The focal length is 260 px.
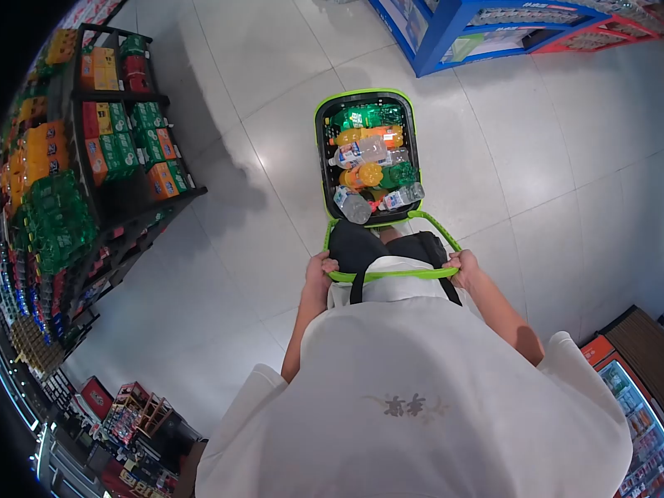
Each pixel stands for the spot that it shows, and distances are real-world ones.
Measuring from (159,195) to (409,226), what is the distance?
139.7 centimetres

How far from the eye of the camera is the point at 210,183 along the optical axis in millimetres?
1447

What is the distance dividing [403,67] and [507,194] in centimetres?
91.3

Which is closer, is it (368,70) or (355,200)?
(355,200)

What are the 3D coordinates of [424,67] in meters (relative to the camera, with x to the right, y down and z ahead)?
(0.403, -0.887, 0.951)

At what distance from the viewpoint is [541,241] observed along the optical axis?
1229mm

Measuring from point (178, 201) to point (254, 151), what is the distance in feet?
1.819

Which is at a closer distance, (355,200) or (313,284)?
(313,284)

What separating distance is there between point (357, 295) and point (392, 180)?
57.7cm

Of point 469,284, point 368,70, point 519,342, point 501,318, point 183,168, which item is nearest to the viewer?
point 519,342

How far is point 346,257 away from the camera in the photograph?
0.598m

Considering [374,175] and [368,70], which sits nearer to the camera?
[374,175]

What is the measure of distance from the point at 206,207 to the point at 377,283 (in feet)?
4.621

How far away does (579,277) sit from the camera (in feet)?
3.990

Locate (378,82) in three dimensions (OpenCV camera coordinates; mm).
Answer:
(202, -864, 1105)

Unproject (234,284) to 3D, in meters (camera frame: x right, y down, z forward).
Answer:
(-0.680, 0.233, 1.670)

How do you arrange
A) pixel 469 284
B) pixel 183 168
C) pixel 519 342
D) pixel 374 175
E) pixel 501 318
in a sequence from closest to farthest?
pixel 519 342 → pixel 501 318 → pixel 469 284 → pixel 374 175 → pixel 183 168

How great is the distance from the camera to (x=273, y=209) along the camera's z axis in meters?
1.489

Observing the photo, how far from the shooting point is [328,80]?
1154 millimetres

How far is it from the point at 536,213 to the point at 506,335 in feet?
4.246

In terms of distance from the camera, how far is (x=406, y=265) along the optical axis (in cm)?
56.2

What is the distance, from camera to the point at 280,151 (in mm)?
1353

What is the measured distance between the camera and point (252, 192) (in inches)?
57.24
